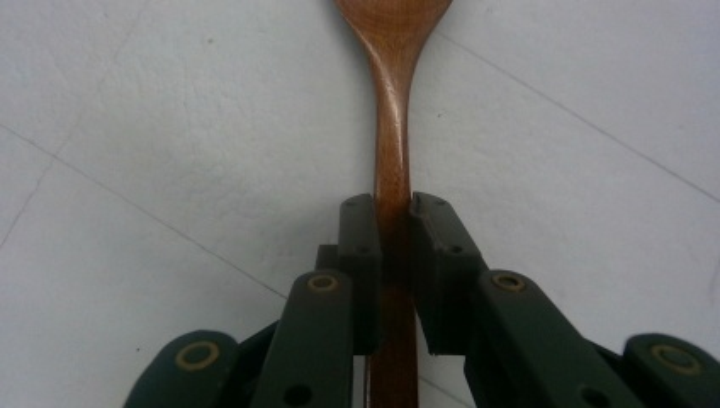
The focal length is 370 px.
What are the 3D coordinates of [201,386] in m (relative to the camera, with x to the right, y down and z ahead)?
(-0.022, 0.025, 0.050)

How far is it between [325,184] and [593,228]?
8.4 centimetres

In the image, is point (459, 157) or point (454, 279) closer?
point (454, 279)

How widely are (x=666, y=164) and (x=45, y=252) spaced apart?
0.195 m

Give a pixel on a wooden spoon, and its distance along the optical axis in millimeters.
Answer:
(393,109), 95 millimeters

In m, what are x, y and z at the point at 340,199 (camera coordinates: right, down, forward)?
(-0.006, -0.001, 0.114)

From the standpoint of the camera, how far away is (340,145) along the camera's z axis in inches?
4.47

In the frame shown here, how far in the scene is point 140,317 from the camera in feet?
0.375

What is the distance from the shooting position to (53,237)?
0.374ft

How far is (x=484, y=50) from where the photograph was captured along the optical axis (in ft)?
0.371

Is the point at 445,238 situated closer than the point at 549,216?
Yes

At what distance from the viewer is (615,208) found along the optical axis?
114 millimetres

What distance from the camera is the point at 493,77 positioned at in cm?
11.3

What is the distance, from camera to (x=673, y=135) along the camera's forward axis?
0.113 meters

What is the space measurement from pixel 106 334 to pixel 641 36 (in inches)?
7.48

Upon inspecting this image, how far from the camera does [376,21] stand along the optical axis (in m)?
0.091
